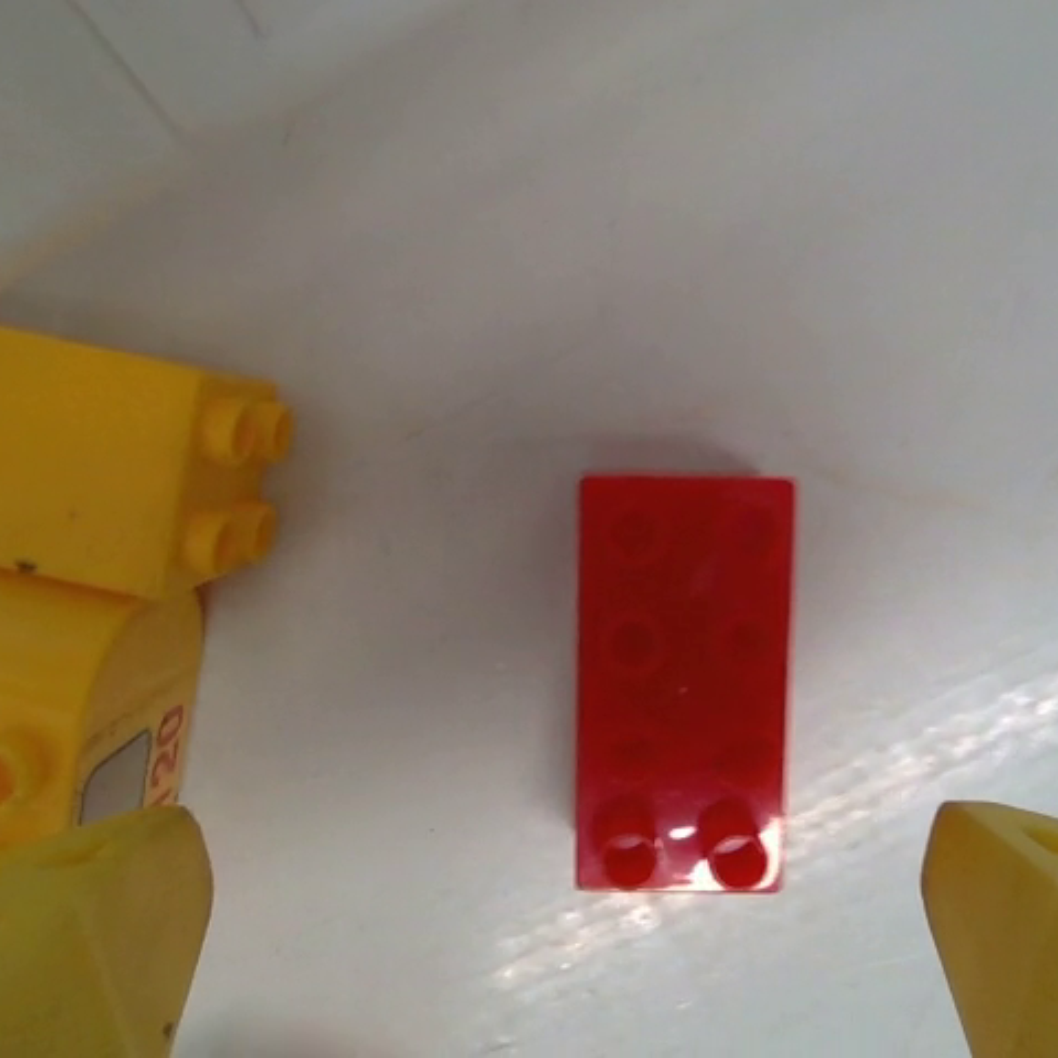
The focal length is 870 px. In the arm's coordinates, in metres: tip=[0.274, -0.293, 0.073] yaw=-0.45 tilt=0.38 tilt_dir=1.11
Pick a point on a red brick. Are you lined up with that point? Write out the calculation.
Red brick: pixel (682, 684)
Spot straight below the gripper: (562, 746)
Error right in the image ≈ 0.018 m
Error up in the image ≈ 0.009 m
Image right, in the arm's axes = (cos(yaw), sin(yaw)) = (cos(-0.45), sin(-0.45)) = (0.900, -0.435)
Image up, in the arm's axes = (-sin(yaw), cos(yaw)) = (0.435, 0.900)
Move = error right × image right + error up × image up = 0.018 × (0.900, -0.435) + 0.009 × (0.435, 0.900) = (0.020, 0.000) m
Target = tip + move = (0.274, -0.293) + (0.020, 0.000) = (0.294, -0.293) m
Distance to move = √(0.020² + 0.000²) = 0.02000 m
Lined up (within 0.02 m)? 0.02000 ≥ 0.02, so no
